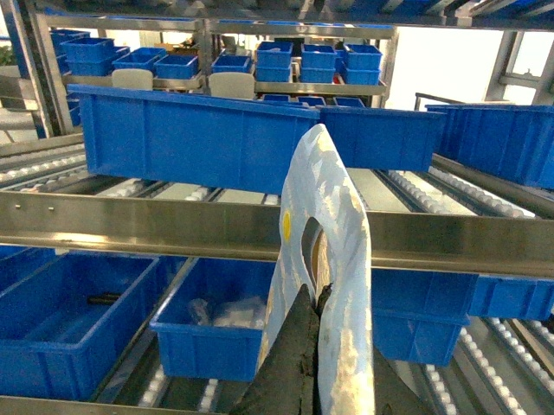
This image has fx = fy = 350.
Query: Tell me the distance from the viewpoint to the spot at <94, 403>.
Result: 83.3 cm
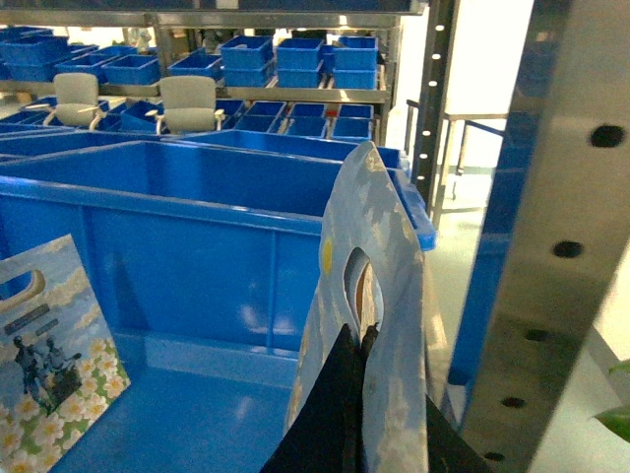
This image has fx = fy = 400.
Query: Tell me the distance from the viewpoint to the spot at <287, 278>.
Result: 37.6 cm
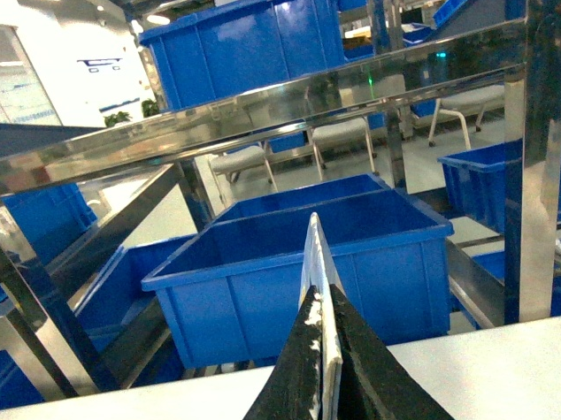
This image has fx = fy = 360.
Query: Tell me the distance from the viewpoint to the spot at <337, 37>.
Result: 61.2 cm
